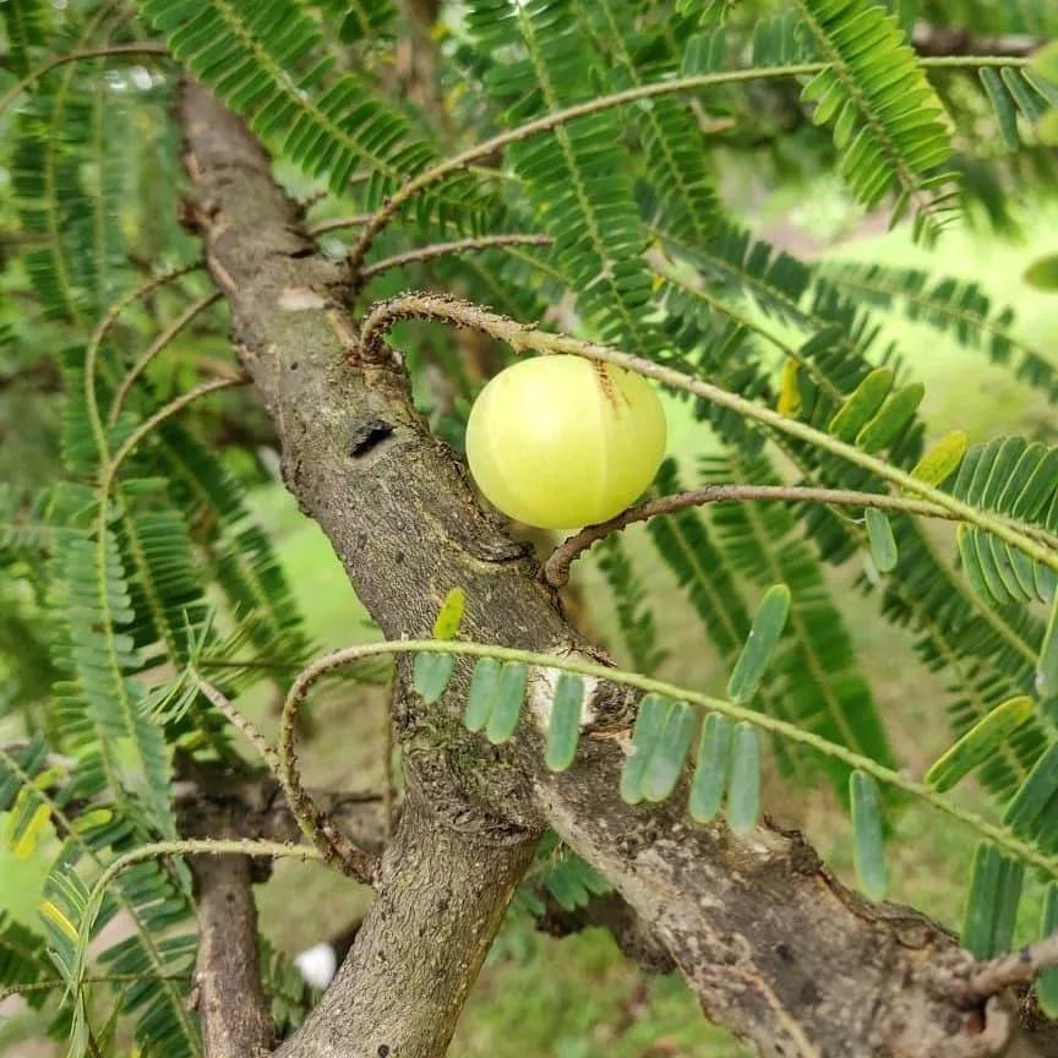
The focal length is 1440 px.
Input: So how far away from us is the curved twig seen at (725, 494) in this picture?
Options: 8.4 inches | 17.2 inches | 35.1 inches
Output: 8.4 inches
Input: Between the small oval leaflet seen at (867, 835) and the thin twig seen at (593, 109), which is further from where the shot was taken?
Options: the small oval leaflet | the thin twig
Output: the thin twig
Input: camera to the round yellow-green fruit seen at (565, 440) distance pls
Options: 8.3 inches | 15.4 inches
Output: 8.3 inches
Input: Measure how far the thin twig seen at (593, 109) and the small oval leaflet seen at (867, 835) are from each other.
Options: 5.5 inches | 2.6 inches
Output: 5.5 inches
